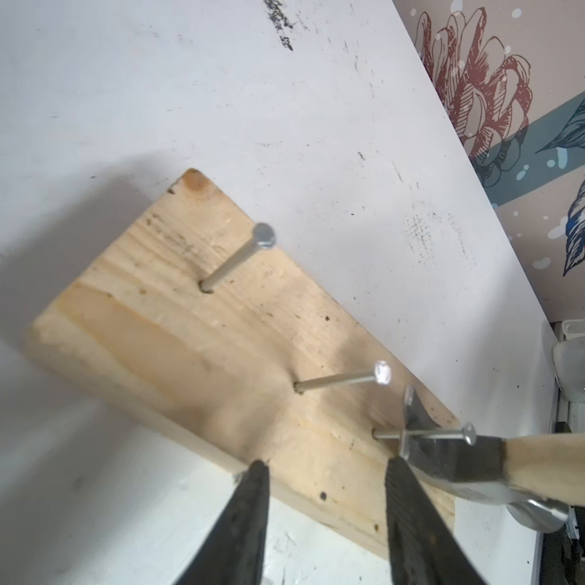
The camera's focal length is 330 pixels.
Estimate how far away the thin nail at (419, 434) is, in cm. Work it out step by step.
Actual size ≈ 4.5 cm
Opposite edges: (372, 434), (476, 434)
Apparent size = 476 − 372 = 104 px
Distance = focal length × actual size / apparent size = 330 × 4.5 / 104 = 14.3 cm
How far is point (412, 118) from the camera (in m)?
0.39
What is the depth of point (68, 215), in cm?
13.3
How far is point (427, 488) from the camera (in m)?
0.16
